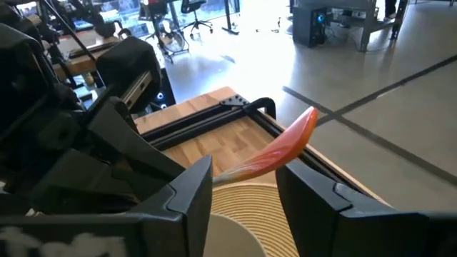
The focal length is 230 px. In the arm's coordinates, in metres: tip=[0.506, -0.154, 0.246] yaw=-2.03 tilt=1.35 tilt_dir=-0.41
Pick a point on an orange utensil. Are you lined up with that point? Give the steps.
Orange utensil: at (286, 146)
Spot straight below the gripper: (251, 167)
Offset right in the image ~ 0.017 m
Offset up in the image ~ -0.001 m
Image right, in the arm's axes = (cos(yaw), sin(yaw)) = (cos(-2.03), sin(-2.03)) = (-0.443, -0.896)
Image up, in the arm's axes = (-sin(yaw), cos(yaw)) = (0.896, -0.443)
Move = offset right * image right + offset up * image up = 0.017 * (-0.443, -0.896) + (-0.001) * (0.896, -0.443) = (-0.008, -0.015) m
New position = tip + move = (0.506, -0.154) + (-0.008, -0.015) = (0.498, -0.169) m
Distance to move = sqrt((-0.008)**2 + (-0.015)**2) = 0.017 m
Lined up (within 0.02 m)? 0.017 < 0.02, so yes
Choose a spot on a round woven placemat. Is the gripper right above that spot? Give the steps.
Round woven placemat: at (246, 202)
Spot straight below the gripper: (251, 167)
Offset right in the image ~ -0.028 m
Offset up in the image ~ 0.174 m, after correcting for the viewing angle (in raw pixels, the point is below the landing spot)
Image right, in the arm's axes = (cos(yaw), sin(yaw)) = (cos(-2.03), sin(-2.03)) = (-0.443, -0.896)
Image up, in the arm's axes = (-sin(yaw), cos(yaw)) = (0.896, -0.443)
Move = offset right * image right + offset up * image up = -0.028 * (-0.443, -0.896) + 0.174 * (0.896, -0.443) = (0.168, -0.052) m
New position = tip + move = (0.506, -0.154) + (0.168, -0.052) = (0.674, -0.206) m
Distance to move = sqrt(0.168**2 + (-0.052)**2) = 0.176 m
Lined up (within 0.02 m)? 0.176 >= 0.02, so no
